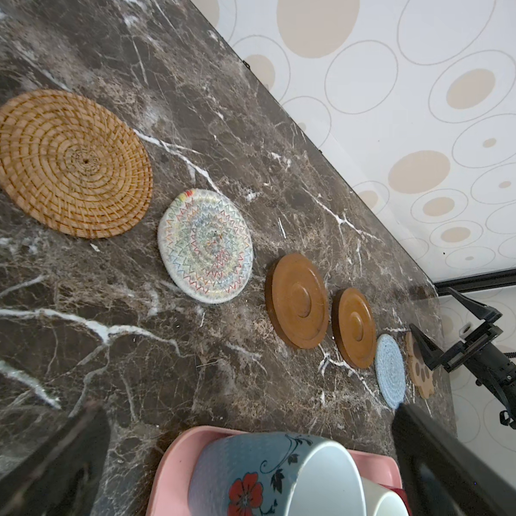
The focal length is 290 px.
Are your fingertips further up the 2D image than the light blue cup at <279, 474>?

Yes.

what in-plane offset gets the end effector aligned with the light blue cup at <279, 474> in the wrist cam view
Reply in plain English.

Go 1.6 centimeters to the right and 8.0 centimeters down.

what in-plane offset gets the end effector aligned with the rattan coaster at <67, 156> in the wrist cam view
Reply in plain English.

Go 12.9 centimeters to the left and 5.6 centimeters up.

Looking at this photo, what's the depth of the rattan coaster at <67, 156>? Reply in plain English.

20.7 centimeters.

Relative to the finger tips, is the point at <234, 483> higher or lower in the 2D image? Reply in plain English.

The point at <234, 483> is lower in the 2D image.

